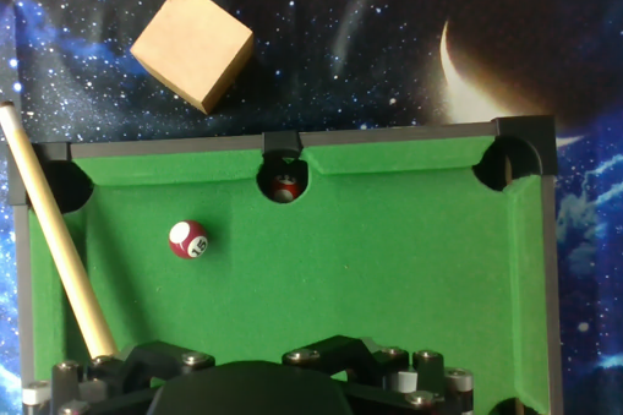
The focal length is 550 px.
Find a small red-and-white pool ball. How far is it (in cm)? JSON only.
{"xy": [187, 238], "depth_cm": 33.8}
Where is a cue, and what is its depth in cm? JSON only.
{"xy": [81, 298], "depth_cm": 32.8}
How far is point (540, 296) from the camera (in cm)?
35.3
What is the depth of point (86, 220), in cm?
36.0
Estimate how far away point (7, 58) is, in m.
0.412
